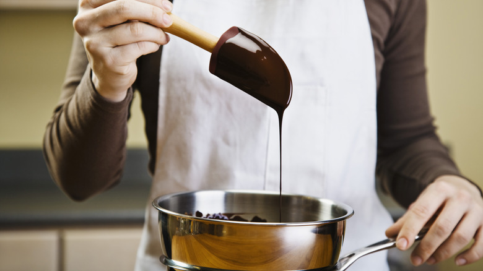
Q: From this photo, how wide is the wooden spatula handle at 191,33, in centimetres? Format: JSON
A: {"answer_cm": 1.7}
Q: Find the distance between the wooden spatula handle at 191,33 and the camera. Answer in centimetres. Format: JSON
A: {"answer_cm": 75.5}
